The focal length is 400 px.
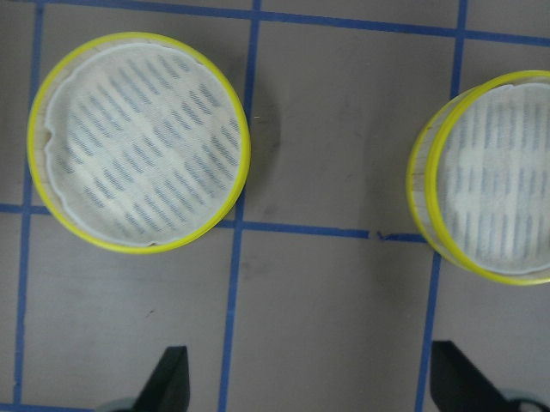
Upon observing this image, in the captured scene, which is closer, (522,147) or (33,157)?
(33,157)

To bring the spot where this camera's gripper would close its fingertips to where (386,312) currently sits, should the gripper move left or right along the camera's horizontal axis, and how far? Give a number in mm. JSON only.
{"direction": "right", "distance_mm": 116}

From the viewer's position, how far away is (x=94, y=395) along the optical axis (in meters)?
0.473

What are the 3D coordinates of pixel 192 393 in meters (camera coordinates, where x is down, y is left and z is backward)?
(0.229, 0.106, -0.476)

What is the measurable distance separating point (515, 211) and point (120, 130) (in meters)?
0.452

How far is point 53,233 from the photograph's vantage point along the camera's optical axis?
1.505 feet

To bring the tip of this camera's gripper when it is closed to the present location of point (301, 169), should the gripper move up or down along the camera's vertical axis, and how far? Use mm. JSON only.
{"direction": "up", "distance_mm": 99}

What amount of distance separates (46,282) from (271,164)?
0.296 m

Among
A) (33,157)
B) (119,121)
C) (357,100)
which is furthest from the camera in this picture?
(357,100)

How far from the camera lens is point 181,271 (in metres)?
0.465

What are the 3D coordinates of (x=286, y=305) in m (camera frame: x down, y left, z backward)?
(0.122, -0.008, -0.471)

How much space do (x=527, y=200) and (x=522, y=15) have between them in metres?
0.214

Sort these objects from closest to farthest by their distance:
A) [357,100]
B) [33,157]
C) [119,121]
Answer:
1. [33,157]
2. [119,121]
3. [357,100]

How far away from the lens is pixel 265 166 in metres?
0.459

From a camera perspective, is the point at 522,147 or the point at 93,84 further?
the point at 522,147

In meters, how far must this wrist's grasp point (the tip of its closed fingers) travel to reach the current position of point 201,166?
0.308

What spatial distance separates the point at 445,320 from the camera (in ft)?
1.569

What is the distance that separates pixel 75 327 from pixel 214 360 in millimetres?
168

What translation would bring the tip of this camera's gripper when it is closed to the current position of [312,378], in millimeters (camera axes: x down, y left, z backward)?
(151, -28, -318)

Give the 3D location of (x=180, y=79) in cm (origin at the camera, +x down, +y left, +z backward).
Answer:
(-13.2, 10.6, -42.2)

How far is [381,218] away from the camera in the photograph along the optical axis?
46.8cm

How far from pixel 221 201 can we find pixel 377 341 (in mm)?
251

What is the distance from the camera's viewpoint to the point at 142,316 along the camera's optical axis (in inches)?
18.43

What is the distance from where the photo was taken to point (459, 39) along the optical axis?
1.495ft

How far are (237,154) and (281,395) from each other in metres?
0.292

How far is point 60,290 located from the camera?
0.464m
